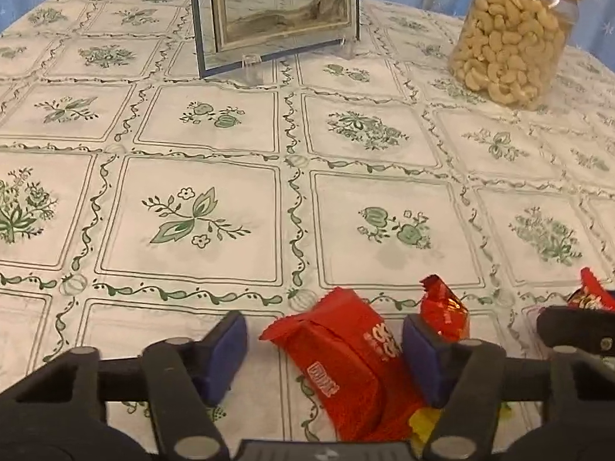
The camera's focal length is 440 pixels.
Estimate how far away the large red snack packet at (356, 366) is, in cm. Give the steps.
True size ≈ 3.4 cm
Endpoints: (319, 396), (393, 338)
Size in pixels = √((393 − 319)² + (396 − 338)²) = 94 px
Depth = focal length × true size / size in pixels = 440 × 3.4 / 94 = 15.9 cm
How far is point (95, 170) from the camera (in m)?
0.213
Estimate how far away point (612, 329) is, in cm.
14.2
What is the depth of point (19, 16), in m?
0.525
